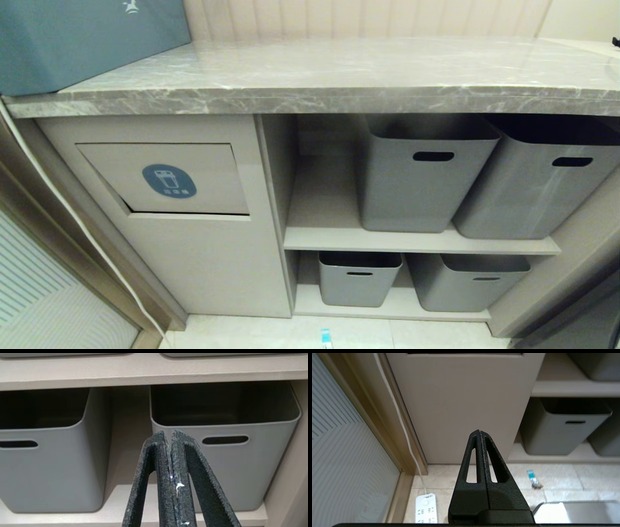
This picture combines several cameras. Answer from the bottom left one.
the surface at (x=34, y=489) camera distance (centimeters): 71
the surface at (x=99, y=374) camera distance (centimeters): 49
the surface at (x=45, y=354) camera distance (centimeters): 51
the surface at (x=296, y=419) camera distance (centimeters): 56
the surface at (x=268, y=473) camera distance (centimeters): 67
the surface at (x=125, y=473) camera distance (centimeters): 87
